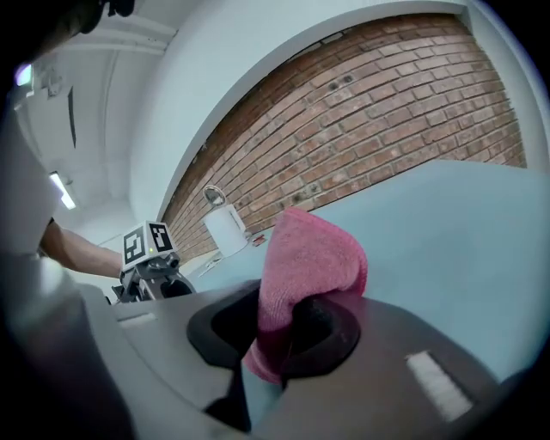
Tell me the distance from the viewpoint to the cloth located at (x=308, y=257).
85 mm or so.
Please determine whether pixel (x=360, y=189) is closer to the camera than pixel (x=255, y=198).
yes
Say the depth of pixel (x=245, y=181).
Approximately 695 mm.
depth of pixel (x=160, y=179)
Approximately 921 mm.
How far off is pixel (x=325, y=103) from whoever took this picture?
Looks like 406 mm.
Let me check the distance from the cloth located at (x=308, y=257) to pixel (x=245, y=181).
Close to 677 mm.
